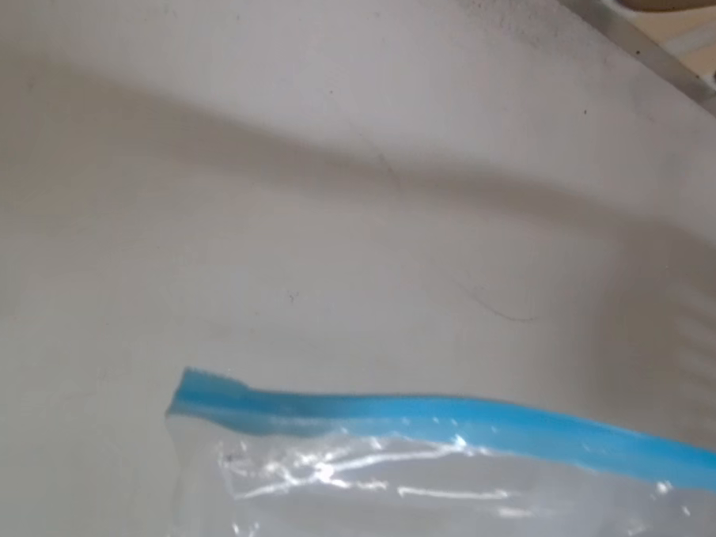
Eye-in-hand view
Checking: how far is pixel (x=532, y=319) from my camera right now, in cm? 27.0 cm
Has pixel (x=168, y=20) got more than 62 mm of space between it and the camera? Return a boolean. true
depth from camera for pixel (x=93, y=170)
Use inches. 5.5 in
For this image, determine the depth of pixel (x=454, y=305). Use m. 0.236 m
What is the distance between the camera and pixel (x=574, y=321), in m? 0.292 m
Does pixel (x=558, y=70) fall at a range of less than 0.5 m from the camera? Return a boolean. true
